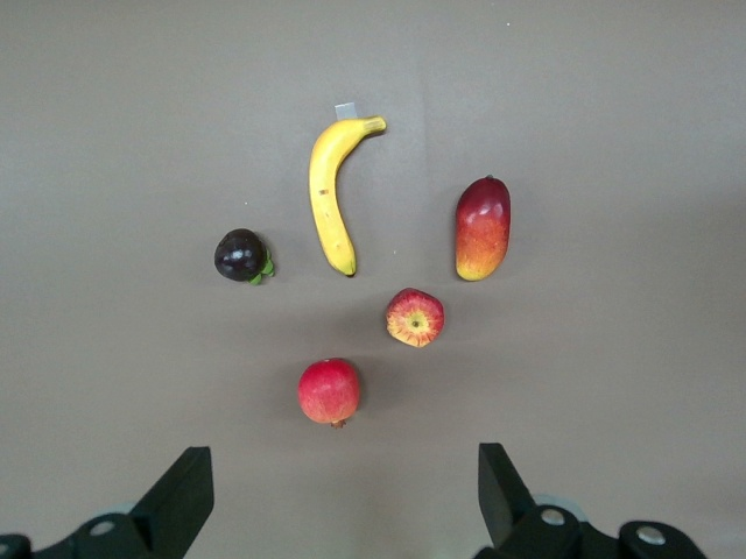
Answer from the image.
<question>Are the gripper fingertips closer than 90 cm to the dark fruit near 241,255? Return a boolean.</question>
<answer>True</answer>
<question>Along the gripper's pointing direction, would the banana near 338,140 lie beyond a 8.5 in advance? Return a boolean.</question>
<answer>True</answer>
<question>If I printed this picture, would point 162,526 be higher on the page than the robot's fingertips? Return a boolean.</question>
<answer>False.</answer>
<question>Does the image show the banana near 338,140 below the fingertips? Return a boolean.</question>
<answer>False.</answer>
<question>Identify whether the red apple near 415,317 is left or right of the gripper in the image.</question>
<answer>Right!</answer>
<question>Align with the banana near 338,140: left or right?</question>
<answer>Pretty sure it's left.</answer>
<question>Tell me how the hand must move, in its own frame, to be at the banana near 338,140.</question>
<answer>You'd move 3.4 cm left, 19.5 cm up and 36.9 cm forward.</answer>
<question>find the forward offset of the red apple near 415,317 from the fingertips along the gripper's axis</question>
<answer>Still 36.0 cm.</answer>
